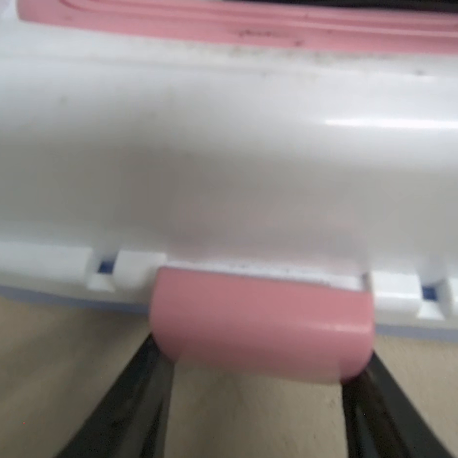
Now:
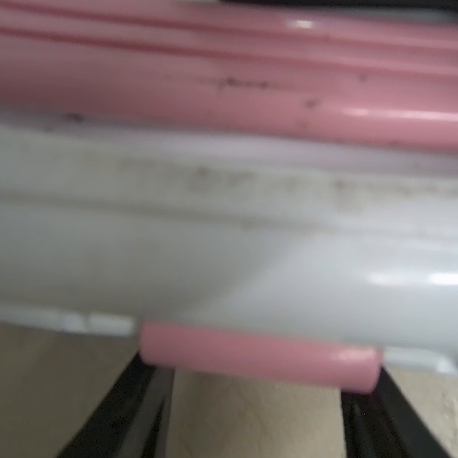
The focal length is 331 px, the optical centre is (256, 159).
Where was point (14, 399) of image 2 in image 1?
[11, 337]
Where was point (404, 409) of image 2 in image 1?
on the gripper
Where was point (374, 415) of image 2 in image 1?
on the gripper
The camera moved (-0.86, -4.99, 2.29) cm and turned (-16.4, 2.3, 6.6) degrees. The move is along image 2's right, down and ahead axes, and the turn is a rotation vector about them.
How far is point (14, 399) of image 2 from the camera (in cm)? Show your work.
In image 1: (11, 337)
Lens distortion: small, but non-square pixels can throw off triangulation
Depth ≈ 13.5 cm
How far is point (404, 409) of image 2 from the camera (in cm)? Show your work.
In image 1: it moves with the camera, so can't triangulate
Depth ≈ 6.5 cm
